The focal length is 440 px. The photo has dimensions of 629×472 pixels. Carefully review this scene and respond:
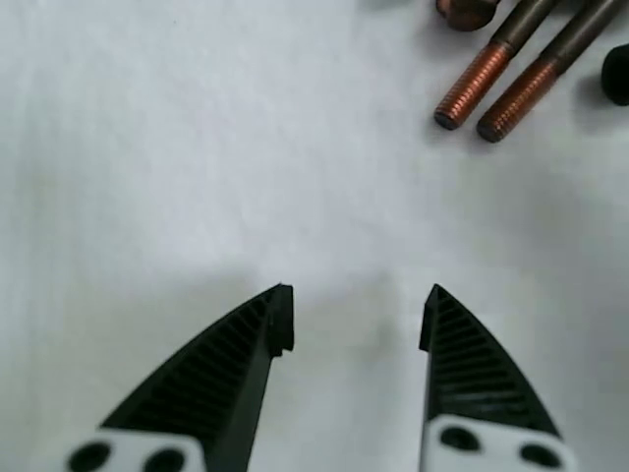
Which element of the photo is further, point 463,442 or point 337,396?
point 337,396

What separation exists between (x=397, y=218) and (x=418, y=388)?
0.174 feet

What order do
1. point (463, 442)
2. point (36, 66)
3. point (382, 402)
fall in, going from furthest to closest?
point (36, 66) → point (382, 402) → point (463, 442)

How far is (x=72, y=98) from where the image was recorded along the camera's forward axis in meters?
0.162

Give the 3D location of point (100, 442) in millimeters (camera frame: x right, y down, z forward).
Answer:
(-35, 34, 73)

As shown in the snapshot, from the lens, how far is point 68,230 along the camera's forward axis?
0.508 ft

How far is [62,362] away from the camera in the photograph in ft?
0.485

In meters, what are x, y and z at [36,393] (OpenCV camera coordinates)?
(-0.092, 0.052, 0.147)

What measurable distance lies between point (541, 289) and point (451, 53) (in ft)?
0.270

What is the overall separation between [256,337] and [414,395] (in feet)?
0.190

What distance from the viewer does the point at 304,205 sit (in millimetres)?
147

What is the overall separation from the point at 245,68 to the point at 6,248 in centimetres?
10.5

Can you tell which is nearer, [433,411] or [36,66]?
[433,411]

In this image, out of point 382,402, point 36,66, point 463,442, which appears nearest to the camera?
point 463,442

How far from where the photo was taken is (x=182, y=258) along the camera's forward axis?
0.489 feet

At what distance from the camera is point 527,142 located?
0.469 feet

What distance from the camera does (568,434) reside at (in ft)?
0.426

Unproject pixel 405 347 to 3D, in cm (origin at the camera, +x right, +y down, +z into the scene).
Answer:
(2.8, 3.5, 13.8)

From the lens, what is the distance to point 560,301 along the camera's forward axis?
135 millimetres

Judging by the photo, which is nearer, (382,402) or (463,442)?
(463,442)

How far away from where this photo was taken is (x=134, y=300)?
149 mm

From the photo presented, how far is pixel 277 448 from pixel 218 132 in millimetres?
105

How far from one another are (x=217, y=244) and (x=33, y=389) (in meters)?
0.077
